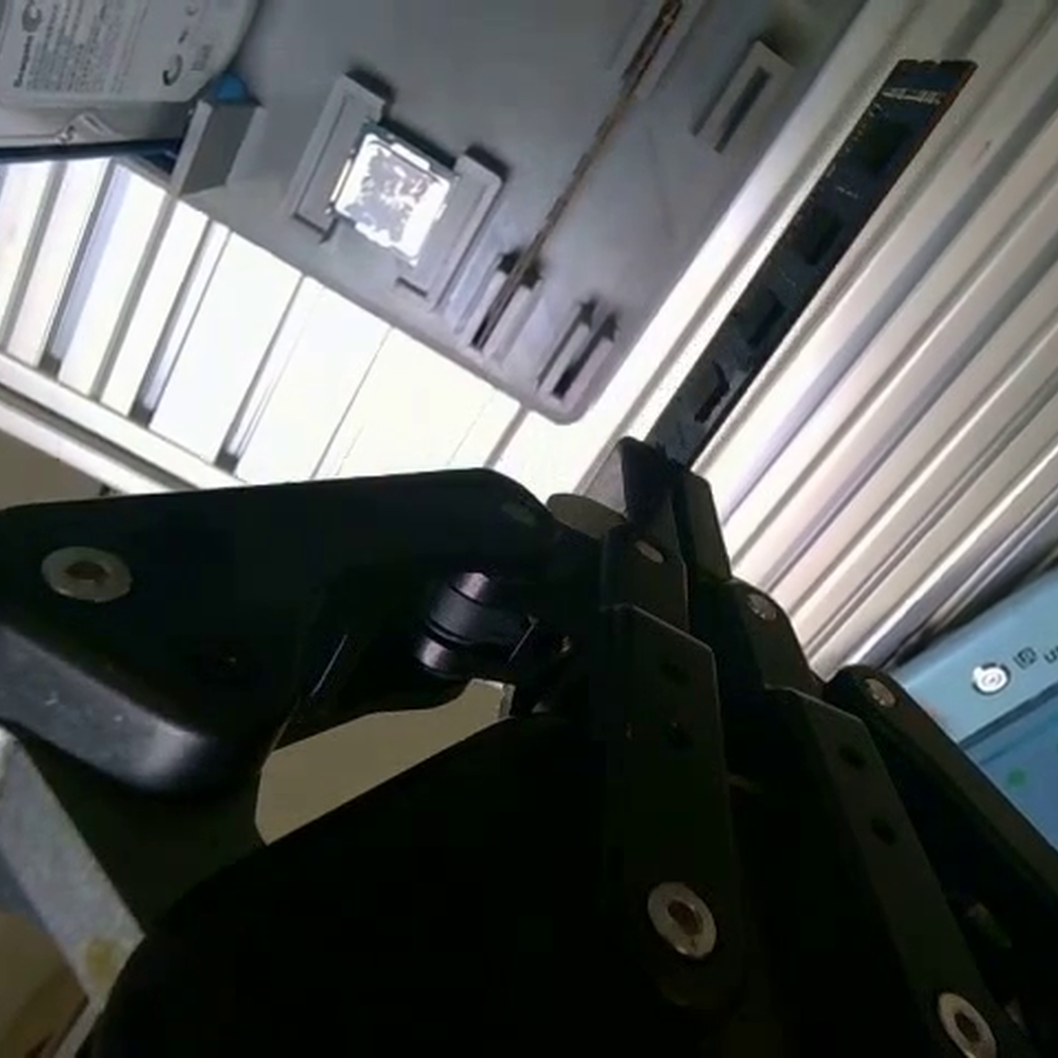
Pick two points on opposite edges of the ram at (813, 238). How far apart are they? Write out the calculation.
Actual size ≈ 7.7 cm
Edges: (666, 446), (939, 62)
Apparent size = √((939 − 666)² + (446 − 62)²) = 471 px
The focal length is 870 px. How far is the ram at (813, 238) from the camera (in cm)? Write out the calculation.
Depth = focal length × actual size ÷ apparent size = 870 × 7.7 ÷ 471 = 14.2 cm
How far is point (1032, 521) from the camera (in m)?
0.39
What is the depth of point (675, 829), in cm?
6.9
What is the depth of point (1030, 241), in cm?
33.8
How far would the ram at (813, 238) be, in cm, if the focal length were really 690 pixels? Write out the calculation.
Depth = focal length × actual size ÷ apparent size = 690 × 7.7 ÷ 471 = 11.3 cm
